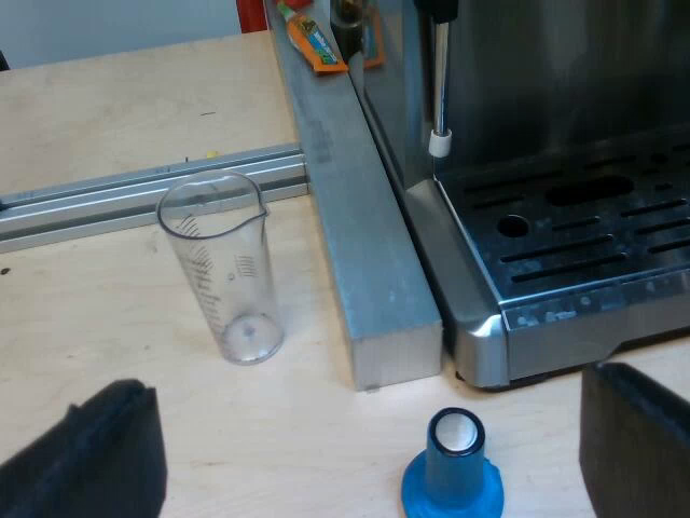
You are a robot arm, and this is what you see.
> Which of the orange packet at (x=317, y=45) and the point at (x=8, y=336) is the camera farther from?
orange packet at (x=317, y=45)
> What's the distance to the grey metal bar at (x=361, y=232) from the camera position in metres? Roughly is fine.
0.40
> Find the depth of the point at (x=546, y=424). [metres] Roughly is fine.
0.36
> How far away does the espresso machine at (x=561, y=97) sit from the point where this was shot in metres? Roughly is fine.
0.40
> Along the viewing direction, how far away is the blue tamper at (x=453, y=472) in metres? Roughly is fine.
0.28
